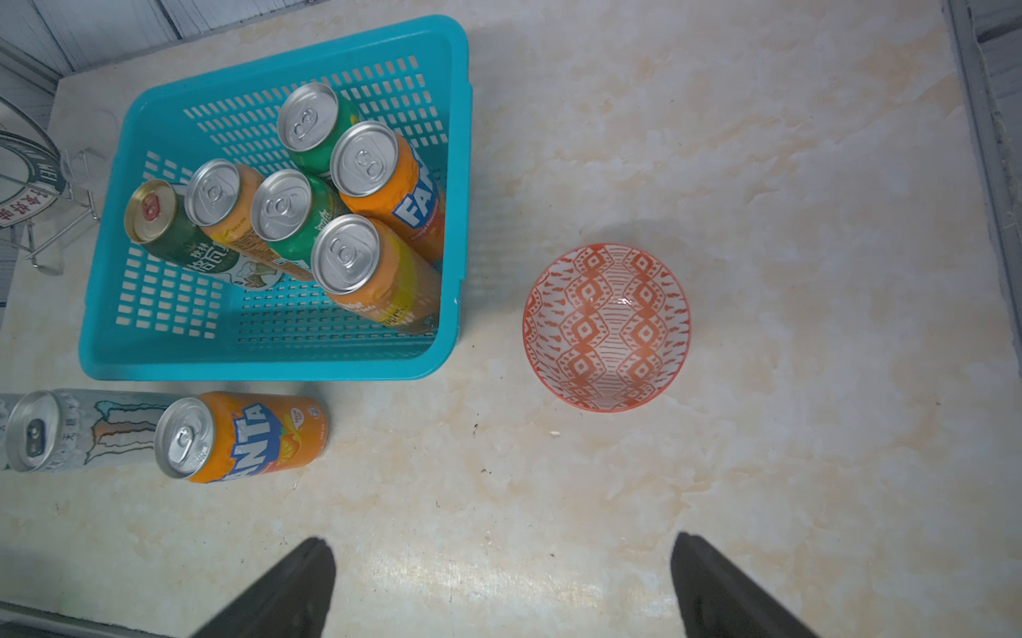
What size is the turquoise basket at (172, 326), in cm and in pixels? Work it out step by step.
Physical span ≈ 26.5 cm
Opposite edges: (275, 56), (275, 379)
Apparent span = 379 − 56 = 323 px
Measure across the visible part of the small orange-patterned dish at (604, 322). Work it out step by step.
Physical span ≈ 11.6 cm
Opposite edges: (522, 328), (690, 328)
Apparent span = 690 − 522 = 168 px
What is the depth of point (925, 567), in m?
0.234
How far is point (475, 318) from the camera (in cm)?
33.7
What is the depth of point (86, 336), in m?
0.304
